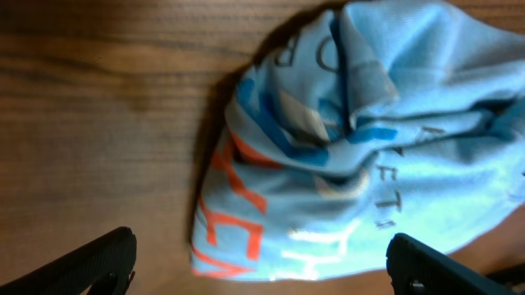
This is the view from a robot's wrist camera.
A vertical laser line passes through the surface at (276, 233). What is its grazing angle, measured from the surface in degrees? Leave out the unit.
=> 65
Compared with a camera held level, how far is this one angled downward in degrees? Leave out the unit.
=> 50
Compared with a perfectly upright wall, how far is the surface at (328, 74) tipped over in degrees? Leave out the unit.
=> 49
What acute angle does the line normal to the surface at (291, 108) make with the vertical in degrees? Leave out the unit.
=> 47
